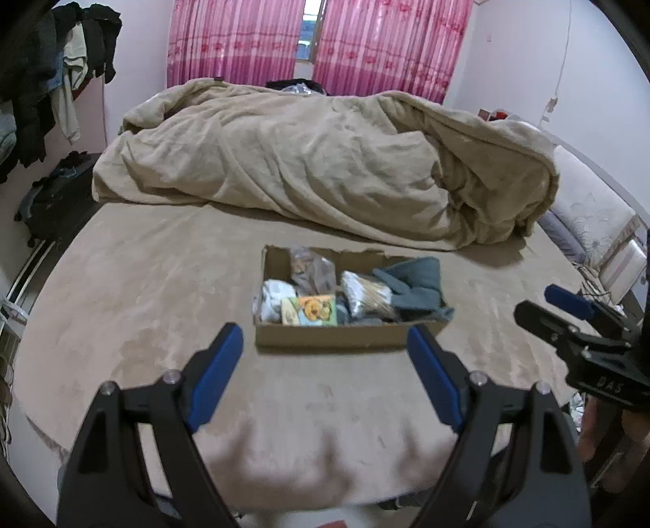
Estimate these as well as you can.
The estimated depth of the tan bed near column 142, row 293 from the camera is 306 millimetres.
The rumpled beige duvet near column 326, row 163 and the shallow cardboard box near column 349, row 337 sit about 320 millimetres from each other.
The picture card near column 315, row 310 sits 282 millimetres from the camera.
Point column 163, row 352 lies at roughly 255 millimetres from the camera.
